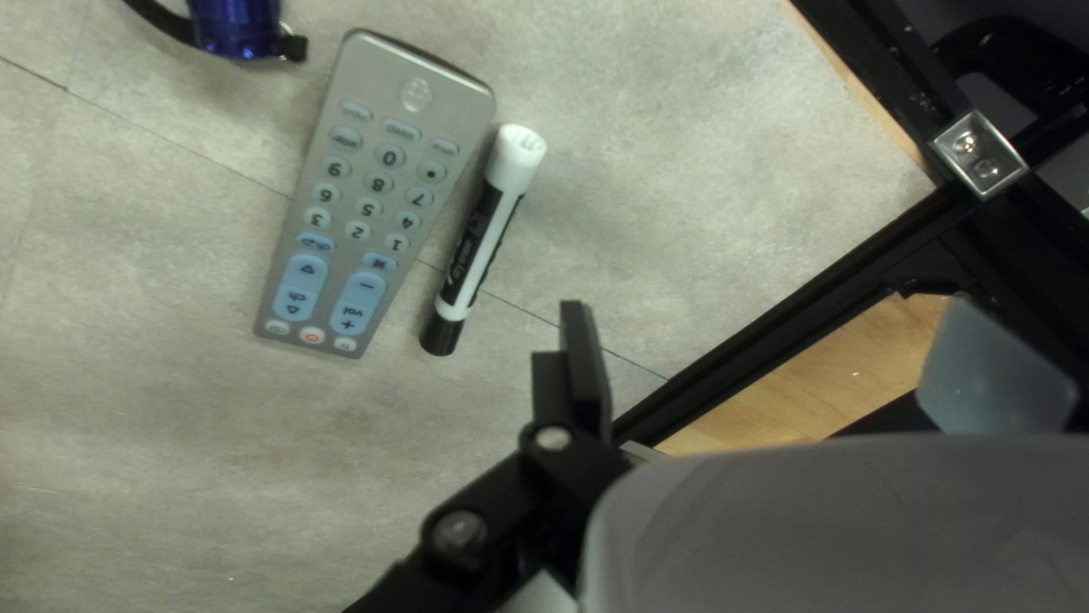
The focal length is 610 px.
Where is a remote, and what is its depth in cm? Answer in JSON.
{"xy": [406, 109], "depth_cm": 18.9}
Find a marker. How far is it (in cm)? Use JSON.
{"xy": [519, 147], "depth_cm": 21.6}
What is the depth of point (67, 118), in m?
0.21
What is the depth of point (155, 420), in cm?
33.7
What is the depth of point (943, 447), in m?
0.08
